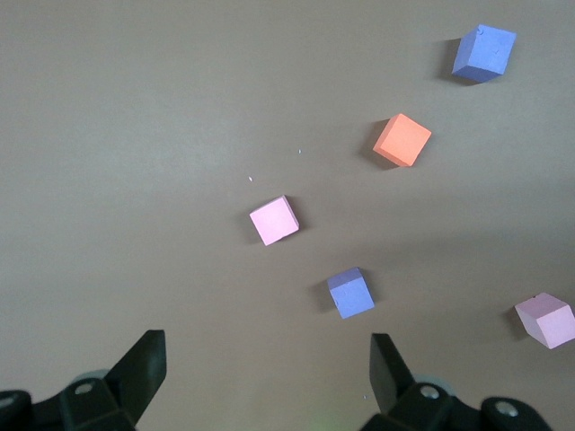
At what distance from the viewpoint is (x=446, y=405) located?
0.327 feet

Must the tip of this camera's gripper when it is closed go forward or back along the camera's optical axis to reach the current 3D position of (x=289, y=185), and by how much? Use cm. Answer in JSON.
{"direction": "forward", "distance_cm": 46.3}

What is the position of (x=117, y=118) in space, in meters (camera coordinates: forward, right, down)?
(0.613, -0.307, -0.178)

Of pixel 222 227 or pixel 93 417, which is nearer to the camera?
pixel 93 417

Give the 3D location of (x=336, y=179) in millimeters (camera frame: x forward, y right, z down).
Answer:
(625, 83, -72)

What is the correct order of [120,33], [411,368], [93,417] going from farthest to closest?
[411,368] → [120,33] → [93,417]

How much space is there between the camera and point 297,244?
642 millimetres

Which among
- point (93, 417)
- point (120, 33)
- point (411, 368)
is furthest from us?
point (411, 368)

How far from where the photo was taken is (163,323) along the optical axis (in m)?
0.665

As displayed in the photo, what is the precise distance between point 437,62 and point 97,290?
0.743 m

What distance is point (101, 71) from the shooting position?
60.2 cm

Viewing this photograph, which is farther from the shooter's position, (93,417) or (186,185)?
(186,185)

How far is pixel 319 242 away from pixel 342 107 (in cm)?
24.5

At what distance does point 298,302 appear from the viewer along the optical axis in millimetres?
657

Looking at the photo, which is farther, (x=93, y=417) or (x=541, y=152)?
(x=541, y=152)

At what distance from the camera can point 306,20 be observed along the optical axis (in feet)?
1.930

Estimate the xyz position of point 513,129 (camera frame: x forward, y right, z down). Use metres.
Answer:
(0.610, 0.394, -0.158)

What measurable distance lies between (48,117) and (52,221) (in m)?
0.188

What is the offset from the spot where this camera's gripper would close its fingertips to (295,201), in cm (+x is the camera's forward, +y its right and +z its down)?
(46.7, 1.9, -9.4)

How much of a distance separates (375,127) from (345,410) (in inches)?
21.63

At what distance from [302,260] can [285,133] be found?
233 mm

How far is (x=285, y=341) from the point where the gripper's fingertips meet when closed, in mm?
532

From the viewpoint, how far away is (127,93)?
607mm

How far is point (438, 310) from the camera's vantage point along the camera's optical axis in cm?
65.6

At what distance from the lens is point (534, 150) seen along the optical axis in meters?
0.614

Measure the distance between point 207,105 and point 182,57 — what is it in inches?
3.53

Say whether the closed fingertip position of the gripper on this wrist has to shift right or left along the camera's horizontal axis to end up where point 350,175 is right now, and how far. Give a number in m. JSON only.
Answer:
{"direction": "right", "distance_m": 0.119}
